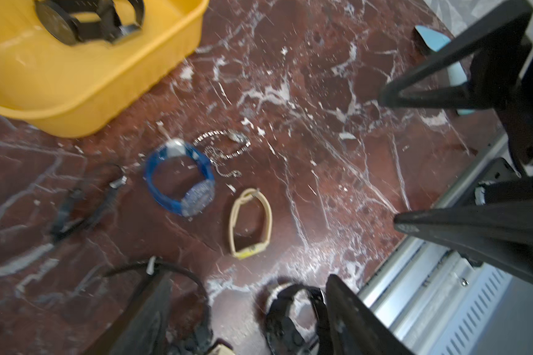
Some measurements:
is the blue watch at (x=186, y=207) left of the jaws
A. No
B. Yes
B
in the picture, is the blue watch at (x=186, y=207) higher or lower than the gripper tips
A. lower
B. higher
B
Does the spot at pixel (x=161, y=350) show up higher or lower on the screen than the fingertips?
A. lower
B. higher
A
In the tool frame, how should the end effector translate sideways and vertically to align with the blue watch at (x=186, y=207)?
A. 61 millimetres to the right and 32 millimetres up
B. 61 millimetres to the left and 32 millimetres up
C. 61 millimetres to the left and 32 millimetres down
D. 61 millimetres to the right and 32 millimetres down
C
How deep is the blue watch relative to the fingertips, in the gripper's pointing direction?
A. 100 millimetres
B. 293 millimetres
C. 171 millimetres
A
